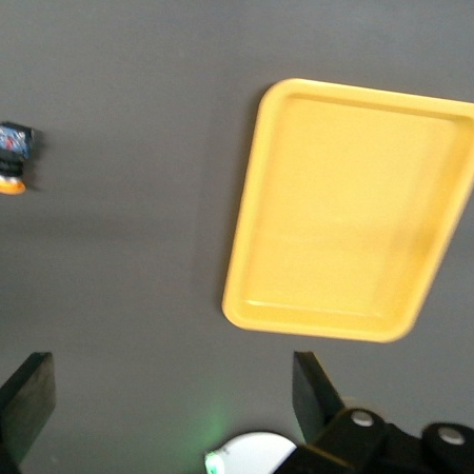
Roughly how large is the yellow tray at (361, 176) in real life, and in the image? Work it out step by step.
Physical span ≈ 26.9 cm
Opposite edges: (244, 194), (452, 233)
Span in pixels = sqrt((452 - 244)^2 + (233 - 194)^2) = 212 px
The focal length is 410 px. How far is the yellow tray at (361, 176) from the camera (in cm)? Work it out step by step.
Distance from the camera = focal length * physical span / span in pixels = 410 * 26.9 / 212 = 52.0 cm
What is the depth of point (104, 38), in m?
0.444
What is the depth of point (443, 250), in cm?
54.9
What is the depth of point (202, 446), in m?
0.715
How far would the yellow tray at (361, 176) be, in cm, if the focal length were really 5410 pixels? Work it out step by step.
Distance from the camera = focal length * physical span / span in pixels = 5410 * 26.9 / 212 = 686.5 cm
